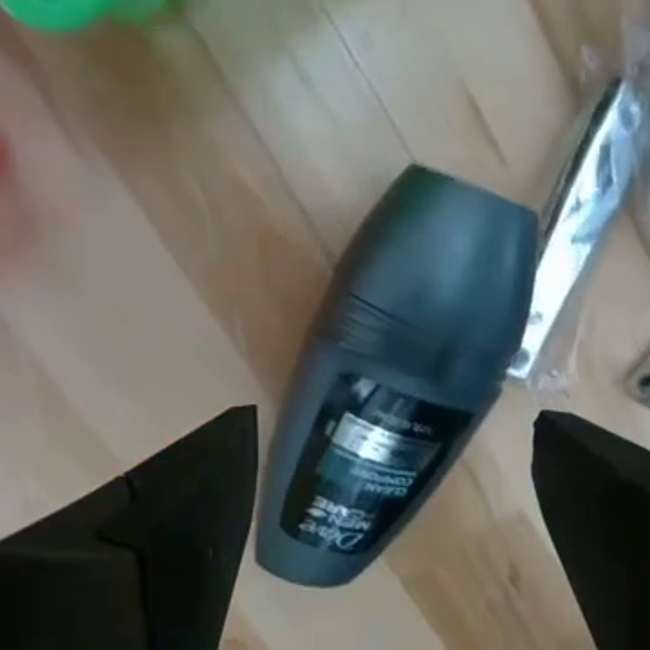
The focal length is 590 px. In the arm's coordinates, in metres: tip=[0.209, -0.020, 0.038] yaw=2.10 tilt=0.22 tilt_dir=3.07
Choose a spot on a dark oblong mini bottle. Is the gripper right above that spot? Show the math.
Dark oblong mini bottle: at (392, 425)
Spot straight below the gripper: (379, 402)
Error right in the image ≈ 0.003 m
Error up in the image ≈ -0.005 m
Image right, in the arm's axes = (cos(yaw), sin(yaw)) = (cos(2.10), sin(2.10)) = (-0.505, 0.863)
Image up, in the arm's axes = (-sin(yaw), cos(yaw)) = (-0.863, -0.505)
Move = error right × image right + error up × image up = 0.003 × (-0.505, 0.863) + (-0.005) × (-0.863, -0.505) = (0.003, 0.005) m
Target = tip + move = (0.209, -0.020) + (0.003, 0.005) = (0.212, -0.015) m
Distance to move = √(0.003² + 0.005²) = 0.006 m
Lined up (within 0.02 m)? 0.006 < 0.02, so yes
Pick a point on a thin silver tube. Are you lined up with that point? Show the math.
Thin silver tube: at (569, 215)
Spot straight below the gripper: (379, 402)
Error right in the image ≈ 0.054 m
Error up in the image ≈ 0.039 m
Image right, in the arm's axes = (cos(yaw), sin(yaw)) = (cos(2.10), sin(2.10)) = (-0.505, 0.863)
Image up, in the arm's axes = (-sin(yaw), cos(yaw)) = (-0.863, -0.505)
Move = error right × image right + error up × image up = 0.054 × (-0.505, 0.863) + 0.039 × (-0.863, -0.505) = (-0.061, 0.027) m
Target = tip + move = (0.209, -0.020) + (-0.061, 0.027) = (0.148, 0.007) m
Distance to move = √((-0.061)² + 0.027²) = 0.067 m
Lined up (within 0.02 m)? 0.067 ≥ 0.02, so no
